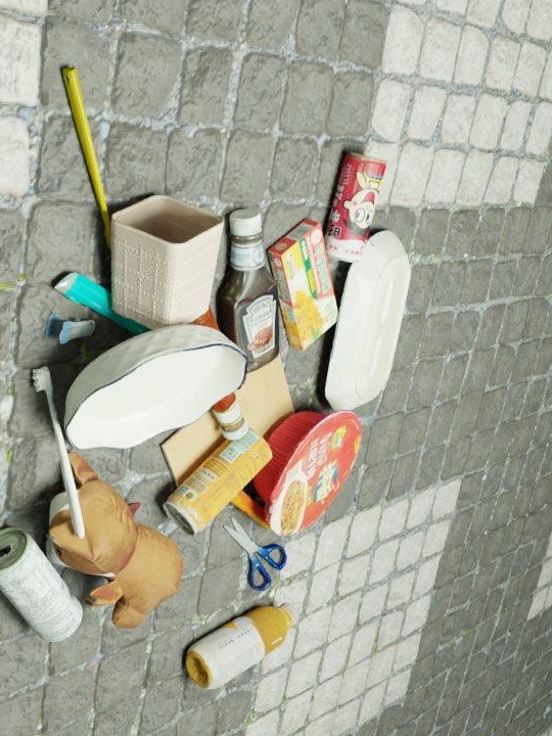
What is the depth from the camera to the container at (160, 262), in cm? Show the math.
Opposite edges: (159, 194), (159, 328)
Physical span across the view ≈ 13.7 cm
Span in the image = 328 − 194 = 134 px
Focal length ≈ 940 px
Depth = focal length × physical span ÷ span in the image = 940 × 13.7 ÷ 134 = 96.1 cm
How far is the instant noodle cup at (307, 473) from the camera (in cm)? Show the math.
Opposite edges: (334, 411), (283, 536)
Physical span across the view ≈ 18.3 cm
Span in the image = √((334 − 283)² + (536 − 411)²) = 135 px
Depth = focal length × physical span ÷ span in the image = 940 × 18.3 ÷ 135 = 127.4 cm
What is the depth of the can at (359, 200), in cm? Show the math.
Opposite edges: (366, 156), (338, 260)
Physical span across the view ≈ 13.7 cm
Span in the image = √((366 − 338)² + (260 − 156)²) = 108 px
Depth = focal length × physical span ÷ span in the image = 940 × 13.7 ÷ 108 = 119.2 cm
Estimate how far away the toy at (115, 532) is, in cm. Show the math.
Opposite edges: (69, 454), (183, 572)
Physical span across the view ≈ 18.3 cm
Span in the image = √((183 − 69)² + (572 − 454)²) = 164 px
Depth = focal length × physical span ÷ span in the image = 940 × 18.3 ÷ 164 = 104.9 cm
